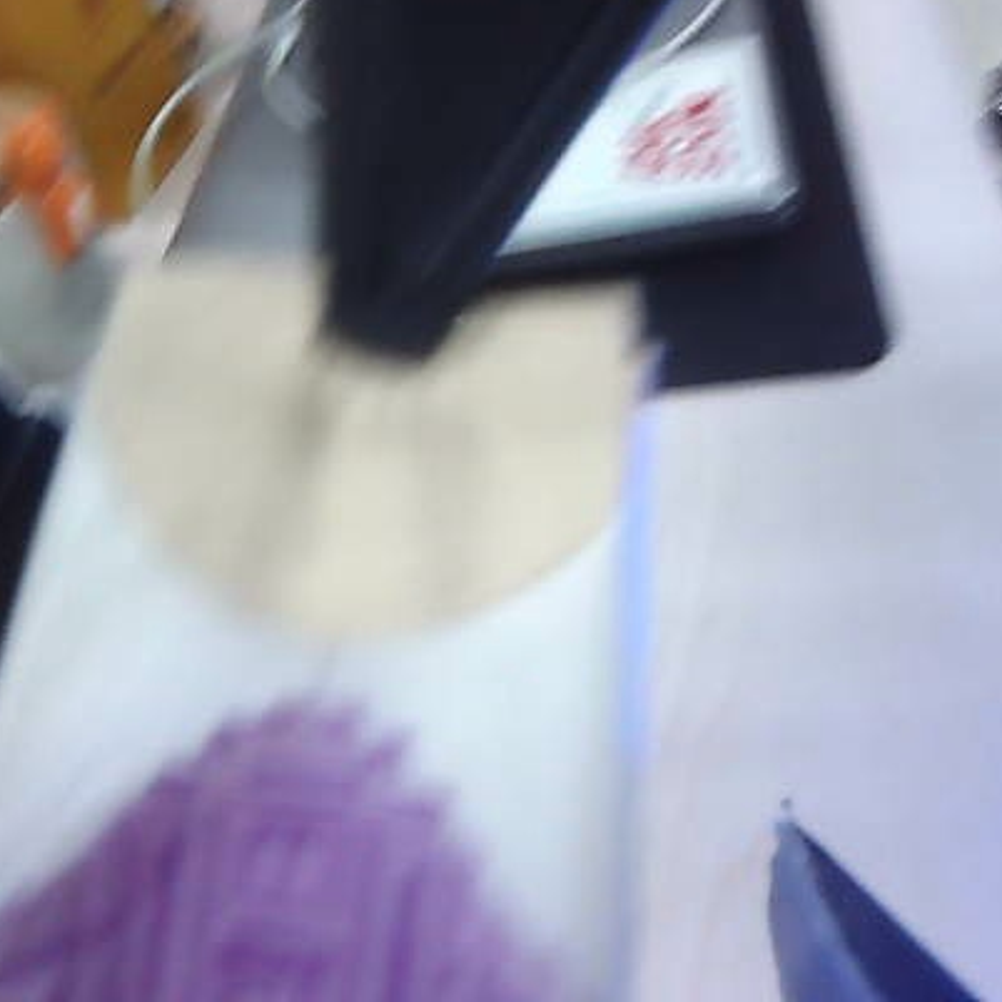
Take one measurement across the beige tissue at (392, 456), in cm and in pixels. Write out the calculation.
Actual size ≈ 4.4 cm
Endpoints: (88, 434), (620, 473)
Apparent size = sqrt((620 - 88)^2 + (473 - 434)^2) = 533 px
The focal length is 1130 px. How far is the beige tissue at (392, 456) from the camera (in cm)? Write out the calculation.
Distance from the camera = focal length * actual size / apparent size = 1130 * 4.4 / 533 = 9.3 cm
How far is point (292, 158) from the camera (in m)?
0.456
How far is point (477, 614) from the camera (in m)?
0.086
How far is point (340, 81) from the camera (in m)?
0.100
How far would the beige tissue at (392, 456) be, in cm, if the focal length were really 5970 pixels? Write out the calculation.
Distance from the camera = focal length * actual size / apparent size = 5970 * 4.4 / 533 = 49.3 cm
